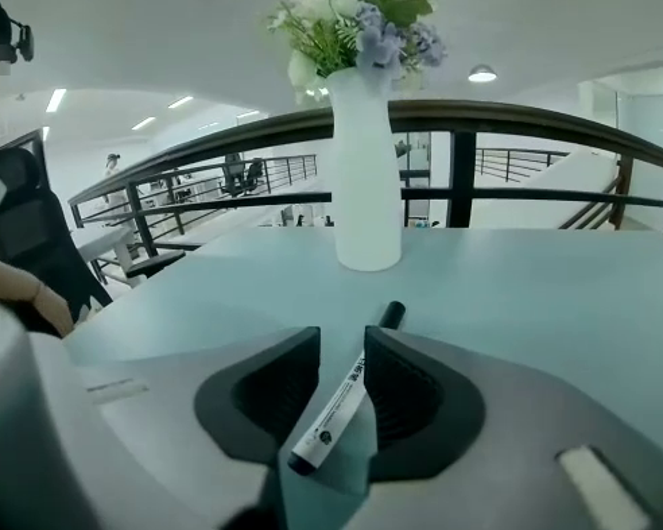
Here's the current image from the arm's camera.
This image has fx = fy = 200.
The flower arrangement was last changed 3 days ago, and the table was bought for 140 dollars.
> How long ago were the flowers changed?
3 days ago
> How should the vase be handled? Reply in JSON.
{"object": "vase", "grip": "gently around the body", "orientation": "keep upright", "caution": "avoid knocking the flowers"}
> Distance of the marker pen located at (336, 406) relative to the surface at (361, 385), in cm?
2.3
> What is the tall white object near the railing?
A vase of flowers
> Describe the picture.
A gripper reaches over a pale table with a marker and a white vase of flowers on it, beside a dark railing in a bright indoor space.
